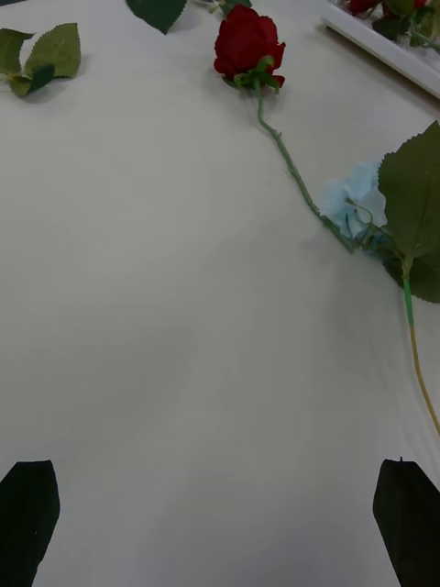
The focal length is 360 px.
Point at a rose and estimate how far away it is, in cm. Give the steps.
Location: (240, 43)
Opposite edges: (216, 40), (284, 48)
Span in pixels = √((284 − 216)² + (48 − 40)²) = 68 px
Real span ≈ 7.9 cm
Distance = focal length × real span / span in pixels = 360 × 7.9 / 68 = 41.8 cm
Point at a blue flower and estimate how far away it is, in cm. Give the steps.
Location: (362, 186)
Opposite edges: (346, 178), (367, 225)
Span in pixels = √((367 − 346)² + (225 − 178)²) = 51 px
Real span ≈ 4.8 cm
Distance = focal length × real span / span in pixels = 360 × 4.8 / 51 = 33.9 cm
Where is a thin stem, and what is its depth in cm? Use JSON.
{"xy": [275, 135], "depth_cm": 41.2}
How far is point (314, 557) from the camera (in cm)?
21.7
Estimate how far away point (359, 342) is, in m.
0.31
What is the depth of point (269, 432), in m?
0.25
